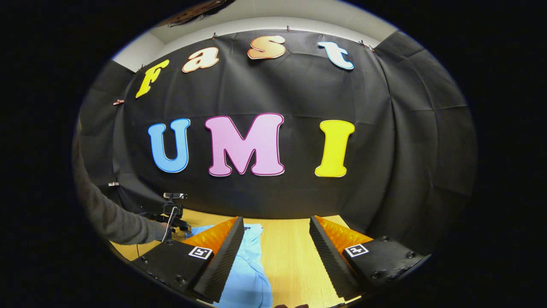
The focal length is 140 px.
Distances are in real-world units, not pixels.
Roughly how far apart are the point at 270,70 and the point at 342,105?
375 millimetres

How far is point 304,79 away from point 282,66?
4.94 inches

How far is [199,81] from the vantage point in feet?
1.639

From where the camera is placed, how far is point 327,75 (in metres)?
0.513

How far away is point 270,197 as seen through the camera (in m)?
0.613

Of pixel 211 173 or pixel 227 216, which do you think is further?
pixel 227 216

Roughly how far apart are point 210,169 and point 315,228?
1.848 feet

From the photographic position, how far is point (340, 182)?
0.601 m

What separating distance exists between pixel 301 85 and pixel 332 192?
0.592 metres

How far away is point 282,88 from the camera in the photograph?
20.55 inches

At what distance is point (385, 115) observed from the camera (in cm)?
53.6

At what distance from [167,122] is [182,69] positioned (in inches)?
14.14

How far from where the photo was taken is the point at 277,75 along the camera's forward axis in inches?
20.20

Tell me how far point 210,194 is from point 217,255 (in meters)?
0.635

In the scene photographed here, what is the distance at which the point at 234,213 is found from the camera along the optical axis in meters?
0.652

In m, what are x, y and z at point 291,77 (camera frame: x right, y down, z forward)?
(0.079, -0.408, 0.514)

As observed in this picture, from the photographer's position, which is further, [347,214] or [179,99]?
[347,214]

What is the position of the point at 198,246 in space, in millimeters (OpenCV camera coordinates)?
(-57, 75, 69)

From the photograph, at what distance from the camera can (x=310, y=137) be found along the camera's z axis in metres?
0.556

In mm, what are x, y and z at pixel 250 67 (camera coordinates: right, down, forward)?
(-111, -481, 507)

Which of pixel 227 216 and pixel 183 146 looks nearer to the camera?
pixel 183 146
